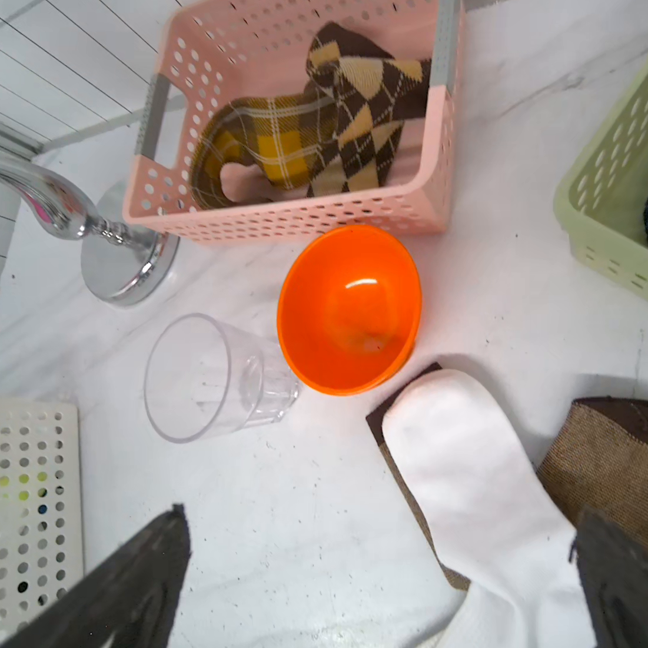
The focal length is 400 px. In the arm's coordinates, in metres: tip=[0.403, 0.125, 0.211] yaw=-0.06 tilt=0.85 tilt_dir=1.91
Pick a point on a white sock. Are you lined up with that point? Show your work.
White sock: at (468, 464)
Where the gripper would land, going straight down: (496, 480)
Error right in the image ≈ -0.019 m
Error up in the image ≈ 0.008 m
Image right, in the arm's axes = (cos(yaw), sin(yaw)) = (cos(-0.06), sin(-0.06)) = (0.998, -0.060)
Image up, in the arm's axes = (-sin(yaw), cos(yaw)) = (0.060, 0.998)
Move = error right × image right + error up × image up = -0.019 × (0.998, -0.060) + 0.008 × (0.060, 0.998) = (-0.018, 0.009) m
Target = tip + move = (0.403, 0.125) + (-0.018, 0.009) = (0.385, 0.134) m
Distance to move = √((-0.018)² + 0.009²) = 0.02012 m
Lined up (within 0.02 m)? 0.02012 ≥ 0.02, so no
